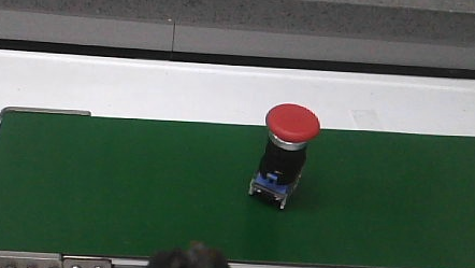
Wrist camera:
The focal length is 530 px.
Question: Would a ruler show the red button at column 290, row 122 as wider than 5 centimetres? Answer in JSON.
Answer: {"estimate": false}

